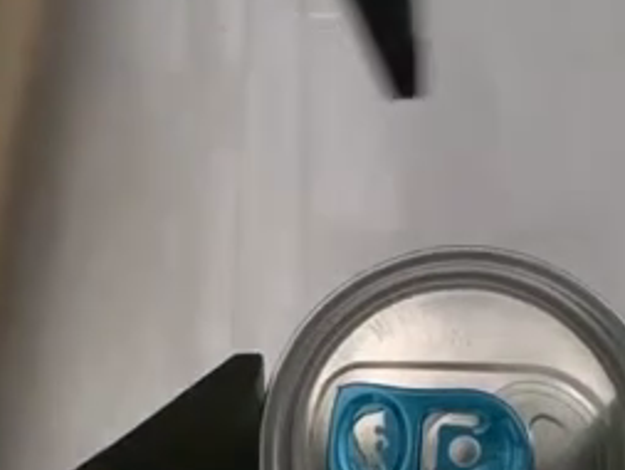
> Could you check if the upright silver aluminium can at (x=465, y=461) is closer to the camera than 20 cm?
Yes.
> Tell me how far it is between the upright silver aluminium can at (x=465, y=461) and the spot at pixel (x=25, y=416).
~20.3 cm.
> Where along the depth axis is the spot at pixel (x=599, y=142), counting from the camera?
~26.1 cm.
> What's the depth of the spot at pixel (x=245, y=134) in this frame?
~28.0 cm.
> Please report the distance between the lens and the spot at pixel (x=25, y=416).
~26.4 cm.
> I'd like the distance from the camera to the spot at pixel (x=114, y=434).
~25.8 cm.
